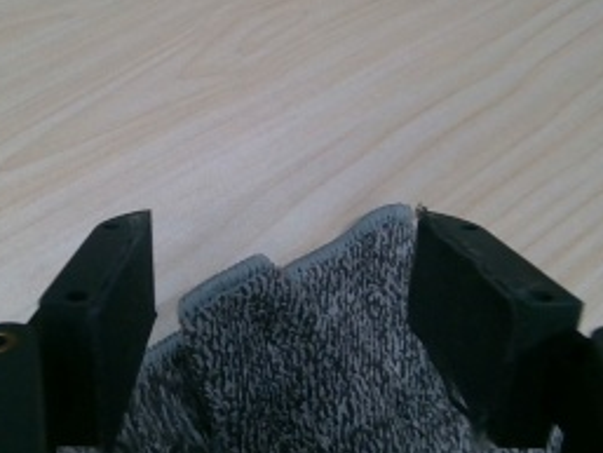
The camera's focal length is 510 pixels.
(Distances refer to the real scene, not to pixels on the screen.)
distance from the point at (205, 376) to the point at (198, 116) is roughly 9.9 cm
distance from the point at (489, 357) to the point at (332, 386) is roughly 5.6 cm
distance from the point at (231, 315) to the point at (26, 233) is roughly 7.5 cm
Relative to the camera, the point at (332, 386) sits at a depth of 12.8 cm.
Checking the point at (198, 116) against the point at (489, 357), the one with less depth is the point at (489, 357).
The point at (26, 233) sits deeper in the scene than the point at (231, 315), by 2.1 cm.
